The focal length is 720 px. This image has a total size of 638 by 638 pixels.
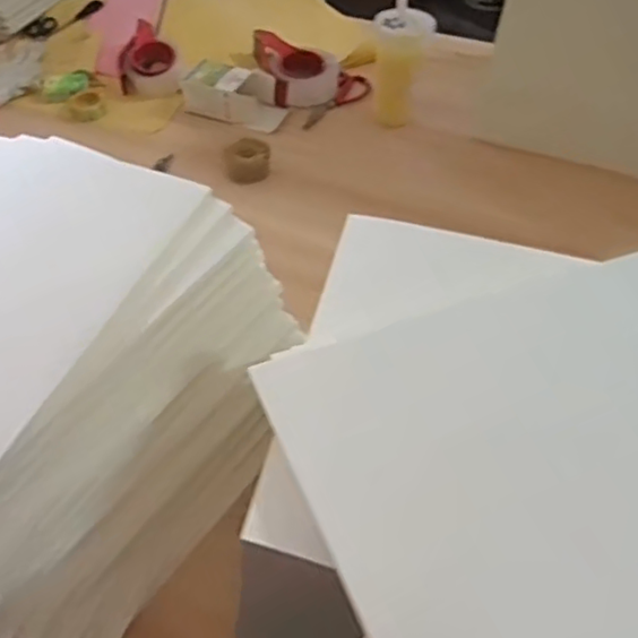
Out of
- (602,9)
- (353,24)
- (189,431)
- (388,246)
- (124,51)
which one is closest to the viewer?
(388,246)

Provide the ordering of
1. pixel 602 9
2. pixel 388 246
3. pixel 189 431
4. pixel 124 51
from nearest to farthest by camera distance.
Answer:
pixel 388 246, pixel 189 431, pixel 602 9, pixel 124 51

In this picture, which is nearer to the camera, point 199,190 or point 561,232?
point 199,190

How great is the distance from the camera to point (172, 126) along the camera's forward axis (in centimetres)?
114.7

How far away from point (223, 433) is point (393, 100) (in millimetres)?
662

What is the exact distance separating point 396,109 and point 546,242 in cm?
31.1

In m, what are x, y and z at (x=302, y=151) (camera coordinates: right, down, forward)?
(-0.029, -0.268, 1.120)

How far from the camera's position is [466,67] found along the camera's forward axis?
1.094 m

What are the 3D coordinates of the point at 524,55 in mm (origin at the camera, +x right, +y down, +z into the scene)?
(326, -427, 1167)

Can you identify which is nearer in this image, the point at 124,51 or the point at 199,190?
the point at 199,190

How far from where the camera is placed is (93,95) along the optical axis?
1174 millimetres

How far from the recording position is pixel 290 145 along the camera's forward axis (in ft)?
3.692

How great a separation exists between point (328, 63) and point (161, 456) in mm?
776

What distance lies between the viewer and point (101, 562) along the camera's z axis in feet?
2.110

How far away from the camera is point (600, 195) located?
108.0cm

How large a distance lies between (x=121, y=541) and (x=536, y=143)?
3.116 ft

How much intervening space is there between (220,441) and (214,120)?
60.6cm

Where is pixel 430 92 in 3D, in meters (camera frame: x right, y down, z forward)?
(0.171, -0.357, 1.120)

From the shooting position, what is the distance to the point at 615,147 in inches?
48.17

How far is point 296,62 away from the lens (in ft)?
3.883

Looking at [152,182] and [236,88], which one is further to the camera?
[236,88]

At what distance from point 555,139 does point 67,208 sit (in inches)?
33.41

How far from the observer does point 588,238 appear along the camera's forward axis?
107.4cm
